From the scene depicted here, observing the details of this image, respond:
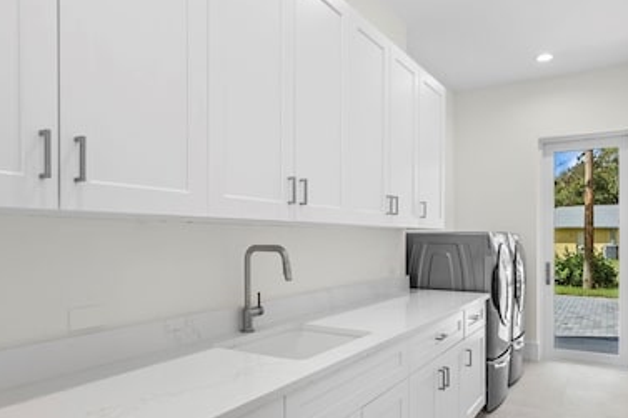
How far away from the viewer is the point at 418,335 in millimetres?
2070

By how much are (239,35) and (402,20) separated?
7.65 feet

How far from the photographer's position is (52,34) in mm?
1064

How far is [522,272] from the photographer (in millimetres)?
4027

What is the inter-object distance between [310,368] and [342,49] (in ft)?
4.78

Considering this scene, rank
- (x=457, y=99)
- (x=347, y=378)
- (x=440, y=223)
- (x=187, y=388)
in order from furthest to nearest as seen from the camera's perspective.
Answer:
(x=457, y=99) → (x=440, y=223) → (x=347, y=378) → (x=187, y=388)

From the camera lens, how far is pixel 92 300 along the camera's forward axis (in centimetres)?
142

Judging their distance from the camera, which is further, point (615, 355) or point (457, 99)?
point (457, 99)

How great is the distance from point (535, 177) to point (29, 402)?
15.2 feet

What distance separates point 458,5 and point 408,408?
2685 mm

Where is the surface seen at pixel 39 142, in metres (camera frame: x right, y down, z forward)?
(-0.58, -0.14, 1.03)

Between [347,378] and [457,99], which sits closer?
[347,378]

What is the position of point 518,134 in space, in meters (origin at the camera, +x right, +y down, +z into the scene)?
(2.08, -0.75, 4.78)

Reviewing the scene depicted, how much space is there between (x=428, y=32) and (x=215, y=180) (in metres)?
2.88

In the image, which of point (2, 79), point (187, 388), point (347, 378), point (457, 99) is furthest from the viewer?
point (457, 99)

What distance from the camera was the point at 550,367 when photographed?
431 cm

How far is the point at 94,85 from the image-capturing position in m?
1.14

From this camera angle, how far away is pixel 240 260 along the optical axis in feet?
6.48

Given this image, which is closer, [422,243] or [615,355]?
[422,243]

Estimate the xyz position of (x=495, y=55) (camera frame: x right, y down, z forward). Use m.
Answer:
(1.58, -1.32, 4.14)

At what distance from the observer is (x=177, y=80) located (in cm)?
135

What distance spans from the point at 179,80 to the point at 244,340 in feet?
3.14

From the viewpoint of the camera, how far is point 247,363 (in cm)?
141
